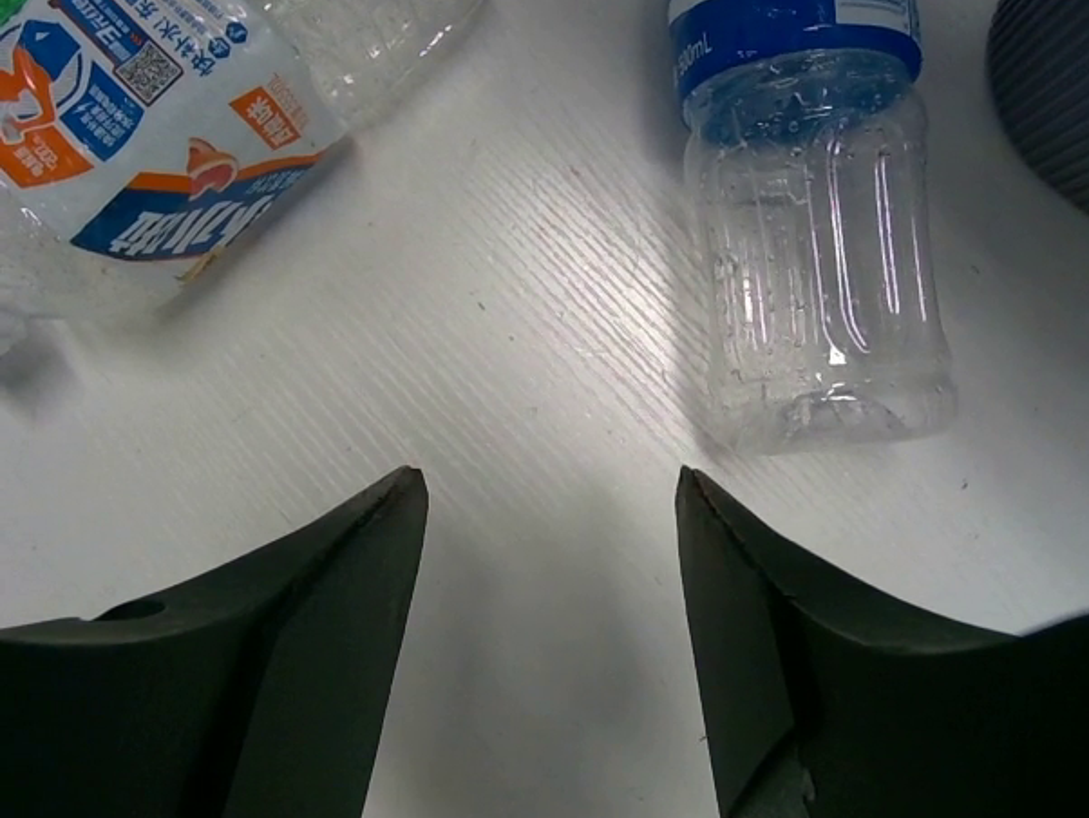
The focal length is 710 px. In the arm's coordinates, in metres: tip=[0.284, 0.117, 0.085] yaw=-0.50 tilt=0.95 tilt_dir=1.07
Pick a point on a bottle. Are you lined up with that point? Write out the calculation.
Bottle: at (798, 53)
Going straight down, the gripper lands at: (559, 474)
Offset right in the image ~ 0.058 m
Offset up in the image ~ 0.104 m
Image right, in the arm's axes = (cos(yaw), sin(yaw)) = (cos(-0.50), sin(-0.50)) = (0.878, -0.479)
Image up, in the arm's axes = (-sin(yaw), cos(yaw)) = (0.479, 0.878)
Move = offset right * image right + offset up * image up = 0.058 * (0.878, -0.479) + 0.104 * (0.479, 0.878) = (0.101, 0.064) m
Goal = tip + move = (0.284, 0.117) + (0.101, 0.064) = (0.385, 0.181) m
Length of the move = sqrt(0.101**2 + 0.064**2) = 0.120 m
Lined up (within 0.02 m)? 0.120 >= 0.02, so no
